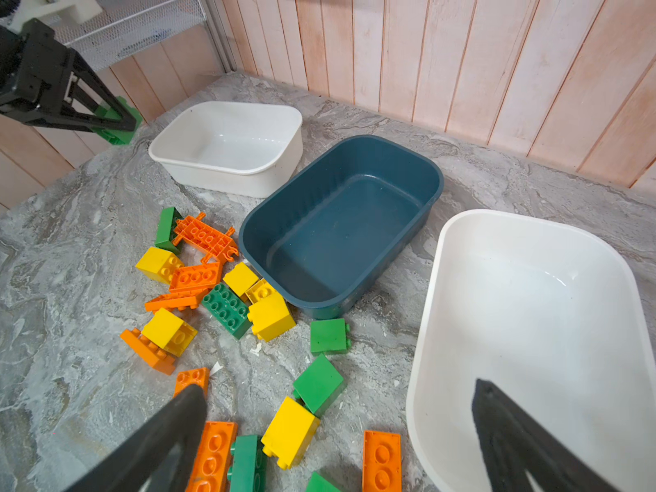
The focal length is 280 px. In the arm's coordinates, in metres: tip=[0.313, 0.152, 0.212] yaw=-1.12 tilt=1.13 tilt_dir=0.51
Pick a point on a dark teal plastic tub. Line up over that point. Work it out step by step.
Dark teal plastic tub: pixel (323, 236)
Spot straight below the gripper: (360, 442)
Error right in the image ≈ -0.037 m
Error up in the image ≈ 0.221 m
Image right, in the arm's axes = (cos(yaw), sin(yaw)) = (cos(-1.12), sin(-1.12)) = (0.436, -0.900)
Image up, in the arm's axes = (-sin(yaw), cos(yaw)) = (0.900, 0.436)
Move = error right × image right + error up × image up = -0.037 × (0.436, -0.900) + 0.221 × (0.900, 0.436) = (0.183, 0.130) m
New position = tip + move = (0.313, 0.152) + (0.183, 0.130) = (0.496, 0.282) m
Distance to move = √(0.183² + 0.130²) = 0.224 m
Lined up before moving (within 0.02 m)? 0.224 ≥ 0.02, so no
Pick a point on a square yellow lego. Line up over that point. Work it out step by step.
Square yellow lego: pixel (290, 431)
Spot straight below the gripper: (360, 442)
Error right in the image ≈ -0.058 m
Error up in the image ≈ 0.006 m
Image right, in the arm's axes = (cos(yaw), sin(yaw)) = (cos(-1.12), sin(-1.12)) = (0.436, -0.900)
Image up, in the arm's axes = (-sin(yaw), cos(yaw)) = (0.900, 0.436)
Move = error right × image right + error up × image up = -0.058 × (0.436, -0.900) + 0.006 × (0.900, 0.436) = (-0.020, 0.055) m
New position = tip + move = (0.313, 0.152) + (-0.020, 0.055) = (0.293, 0.207) m
Distance to move = √((-0.020)² + 0.055²) = 0.059 m
Lined up before moving (within 0.02 m)? 0.059 ≥ 0.02, so no
